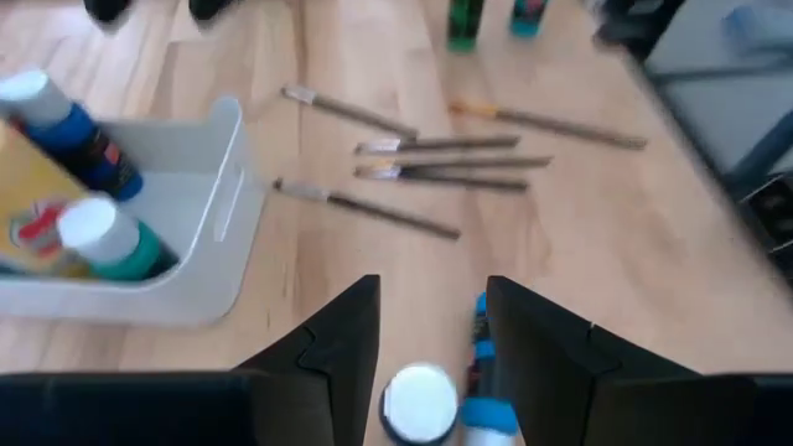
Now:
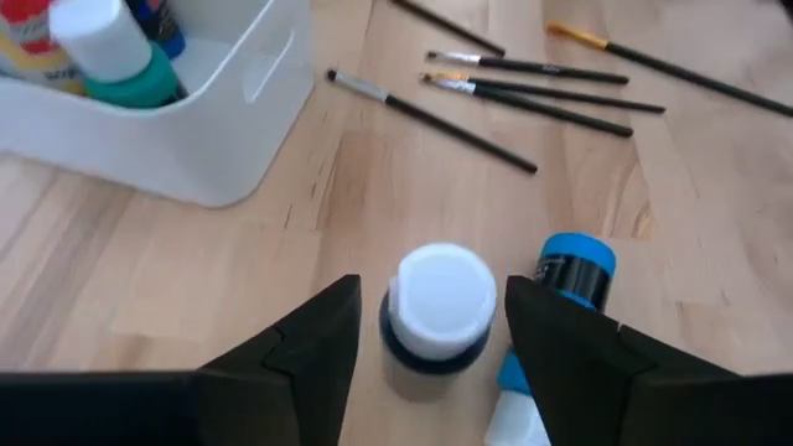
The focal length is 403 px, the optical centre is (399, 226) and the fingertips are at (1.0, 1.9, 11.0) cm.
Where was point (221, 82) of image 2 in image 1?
[200, 242]
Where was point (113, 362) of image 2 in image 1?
out of view
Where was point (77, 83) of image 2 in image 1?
[79, 267]
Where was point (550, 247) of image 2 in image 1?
[481, 304]
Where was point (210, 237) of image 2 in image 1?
[205, 351]
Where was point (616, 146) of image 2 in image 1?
[518, 199]
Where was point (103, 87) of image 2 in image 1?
[107, 270]
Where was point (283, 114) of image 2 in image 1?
[245, 234]
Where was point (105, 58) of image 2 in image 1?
[108, 251]
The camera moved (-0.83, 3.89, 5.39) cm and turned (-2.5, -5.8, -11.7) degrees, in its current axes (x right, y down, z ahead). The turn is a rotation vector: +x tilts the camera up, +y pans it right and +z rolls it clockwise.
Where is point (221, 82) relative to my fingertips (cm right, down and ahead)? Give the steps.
Same point in image 1: (200, 242)
Lens distortion: small
Without the rotation = (200, 242) rotated by (2.5, 5.8, 11.7) degrees = (251, 189)
Shift in y = 189 - 82 = 107 px
Pixels from centre = 189 - 226 = -37 px
Depth = (focal length * move down - pixels from centre * move ahead) / shift = (403 * 3.89 - (-37) * 5.39) / 107 = (1567.67 - (-199.43)) / 107 = 1767.1 / 107 = 16.5 cm
Right of the camera ≈ -7.4 cm
Down from the camera ≈ -6.0 cm
From the fingertips = (right, down, depth) - fingertips = (-7.4, -6.0, 16.5) - (1.0, 1.9, 11.0) = (-8.4, -7.9, 5.5) cm
Would closing now pinch that exact spot? no
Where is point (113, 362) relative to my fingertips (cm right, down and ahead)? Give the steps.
Same point in image 1: out of view, so can't triangulate
Depth by eye ≈ 18.2 cm
Right of the camera ≈ -13.1 cm
Down from the camera ≈ 6.2 cm
From the fingertips = (right, down, depth) - fingertips = (-13.1, 6.2, 18.2) - (1.0, 1.9, 11.0) = (-14.1, 4.3, 7.2) cm
Would closing now pinch that exact spot? no
